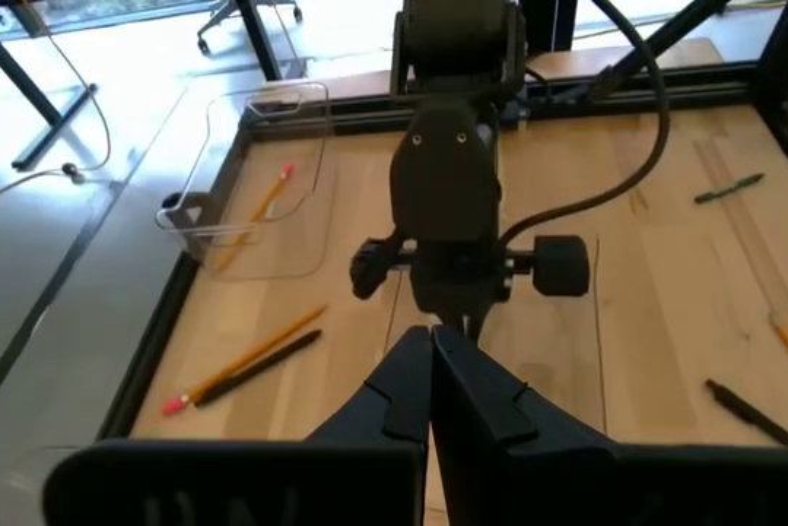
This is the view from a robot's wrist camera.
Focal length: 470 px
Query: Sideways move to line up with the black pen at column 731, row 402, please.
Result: 27.8 centimetres to the right.
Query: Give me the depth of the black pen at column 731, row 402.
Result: 39.2 centimetres.
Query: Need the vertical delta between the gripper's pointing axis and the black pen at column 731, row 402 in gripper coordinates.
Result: 18.4 centimetres down.
